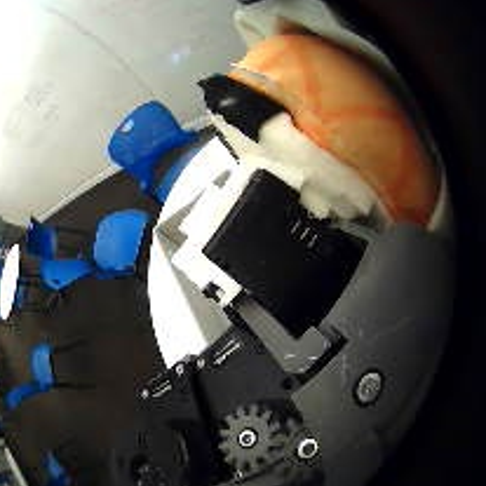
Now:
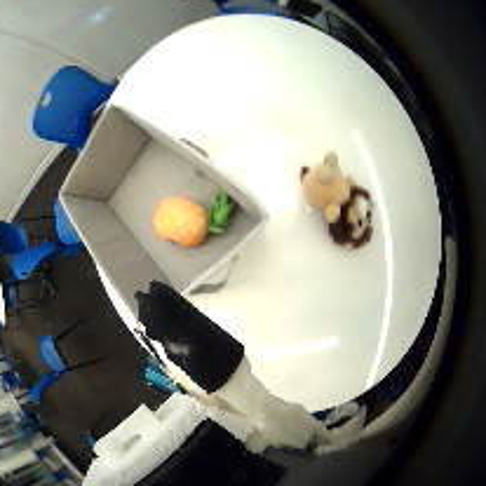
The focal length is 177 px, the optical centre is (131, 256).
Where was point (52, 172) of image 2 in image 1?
[101, 190]
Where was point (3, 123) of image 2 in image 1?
[69, 130]
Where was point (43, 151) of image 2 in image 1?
[99, 168]
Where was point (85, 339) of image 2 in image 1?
[81, 360]
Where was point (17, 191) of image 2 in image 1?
[58, 197]
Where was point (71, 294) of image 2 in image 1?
[81, 312]
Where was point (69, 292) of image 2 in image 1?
[79, 309]
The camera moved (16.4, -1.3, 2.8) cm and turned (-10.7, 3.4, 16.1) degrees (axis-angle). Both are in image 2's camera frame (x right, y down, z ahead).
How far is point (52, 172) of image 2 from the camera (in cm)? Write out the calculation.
Same point in image 1: (101, 190)
Lens distortion: too large to triangulate
Depth ≈ 219.8 cm
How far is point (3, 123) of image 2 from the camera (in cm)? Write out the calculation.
Same point in image 1: (69, 130)
Lens distortion: too large to triangulate
Depth ≈ 129.2 cm
